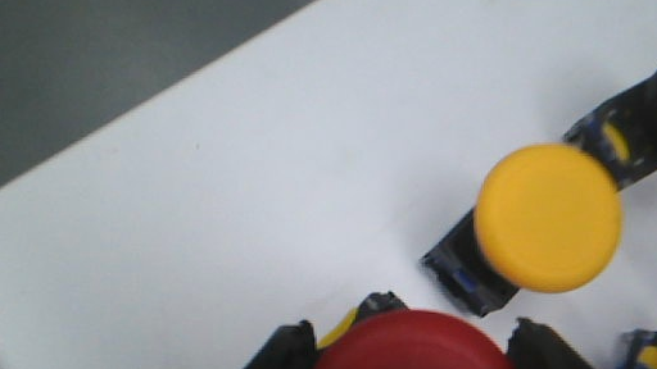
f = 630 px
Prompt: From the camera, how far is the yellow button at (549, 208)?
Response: Approximately 15.8 cm.

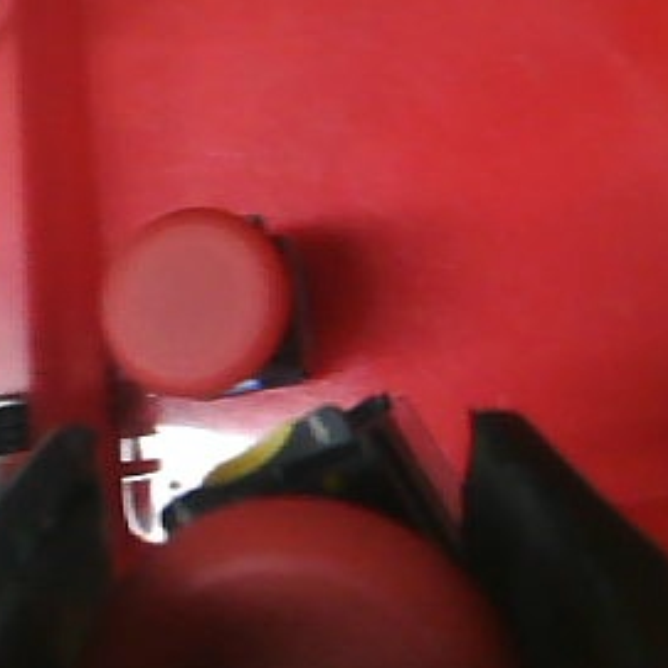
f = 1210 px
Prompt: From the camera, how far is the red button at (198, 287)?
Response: Approximately 24.5 cm.

